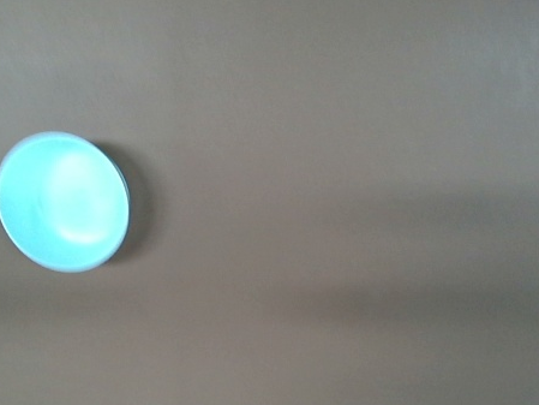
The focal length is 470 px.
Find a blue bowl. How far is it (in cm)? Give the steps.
Position in the image: (61, 203)
Edge pixels: (10, 150), (115, 254)
Apparent size = √((115 - 10)² + (254 - 150)²) = 148 px
Real size ≈ 12.9 cm
Distance from the camera = focal length · real size / apparent size = 470 · 12.9 / 148 = 41.0 cm
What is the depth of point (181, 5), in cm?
39.3
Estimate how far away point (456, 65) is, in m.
0.387
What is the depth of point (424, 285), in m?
0.445
